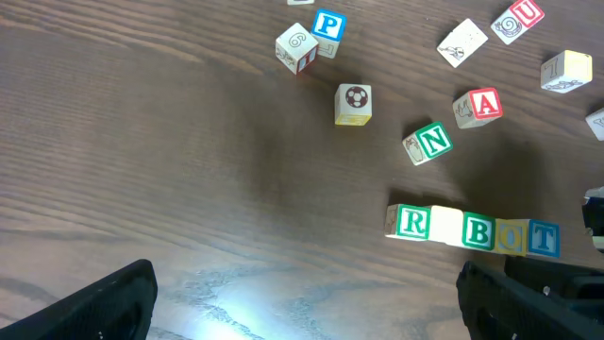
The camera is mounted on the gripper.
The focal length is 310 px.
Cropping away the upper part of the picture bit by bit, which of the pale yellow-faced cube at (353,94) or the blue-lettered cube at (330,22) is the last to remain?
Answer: The pale yellow-faced cube.
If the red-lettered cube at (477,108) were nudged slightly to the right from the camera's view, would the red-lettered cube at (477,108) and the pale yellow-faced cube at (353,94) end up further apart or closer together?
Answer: Further apart.
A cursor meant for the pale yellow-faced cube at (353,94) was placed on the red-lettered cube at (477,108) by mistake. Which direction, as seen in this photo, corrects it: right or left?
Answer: Left.
